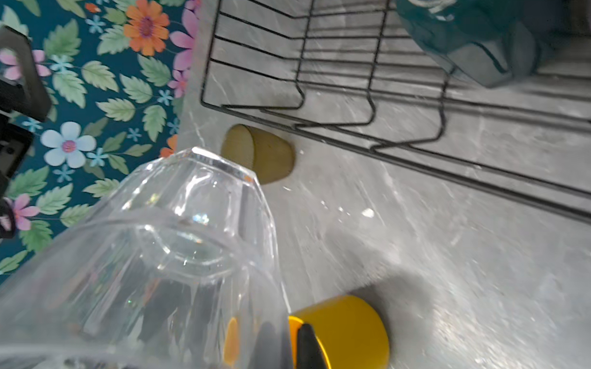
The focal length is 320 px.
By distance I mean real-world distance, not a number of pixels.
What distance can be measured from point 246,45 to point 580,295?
47.7 cm

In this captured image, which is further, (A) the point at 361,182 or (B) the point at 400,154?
(A) the point at 361,182

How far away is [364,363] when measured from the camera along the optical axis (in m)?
0.307

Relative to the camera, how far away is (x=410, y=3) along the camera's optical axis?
180 millimetres

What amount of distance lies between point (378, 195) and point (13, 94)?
1.080 ft

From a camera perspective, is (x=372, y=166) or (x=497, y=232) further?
(x=372, y=166)

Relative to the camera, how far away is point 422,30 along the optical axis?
0.188 m

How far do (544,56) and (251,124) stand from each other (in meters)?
0.363

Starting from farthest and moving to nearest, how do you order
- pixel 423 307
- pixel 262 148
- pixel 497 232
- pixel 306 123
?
1. pixel 306 123
2. pixel 262 148
3. pixel 423 307
4. pixel 497 232

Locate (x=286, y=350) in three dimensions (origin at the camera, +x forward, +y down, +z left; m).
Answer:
(0.085, 0.039, 0.002)

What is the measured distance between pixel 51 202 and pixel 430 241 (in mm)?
691

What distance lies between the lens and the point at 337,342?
0.973 ft

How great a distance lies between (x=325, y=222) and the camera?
39.5cm

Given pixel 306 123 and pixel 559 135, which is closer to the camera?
pixel 559 135

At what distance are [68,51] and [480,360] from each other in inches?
28.69

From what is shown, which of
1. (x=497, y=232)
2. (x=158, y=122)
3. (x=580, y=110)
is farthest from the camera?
(x=158, y=122)

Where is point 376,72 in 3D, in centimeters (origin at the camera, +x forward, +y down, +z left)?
(34.6, -11.3, -8.6)

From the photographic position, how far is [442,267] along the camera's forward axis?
0.305 m

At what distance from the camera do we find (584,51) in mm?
234

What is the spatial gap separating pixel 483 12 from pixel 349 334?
25.8 centimetres

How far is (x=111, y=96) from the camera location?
24.84 inches

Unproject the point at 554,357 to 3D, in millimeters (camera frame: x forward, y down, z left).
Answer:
(253, 115, -184)

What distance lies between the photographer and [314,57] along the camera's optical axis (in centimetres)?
40.9
